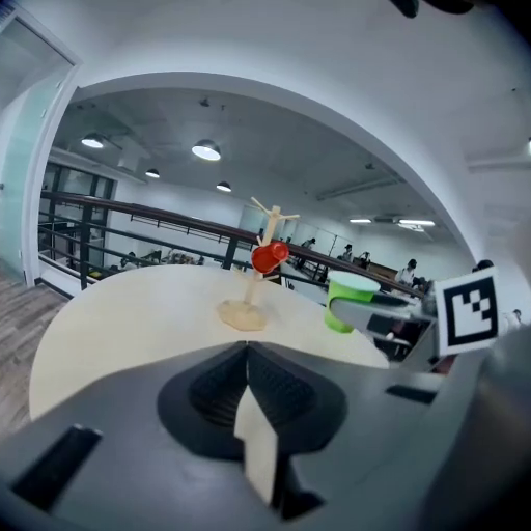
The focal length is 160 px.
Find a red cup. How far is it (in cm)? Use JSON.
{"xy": [269, 257], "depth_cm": 35.2}
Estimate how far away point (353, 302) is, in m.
0.157
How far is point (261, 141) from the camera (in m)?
3.281
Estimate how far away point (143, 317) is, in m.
0.330
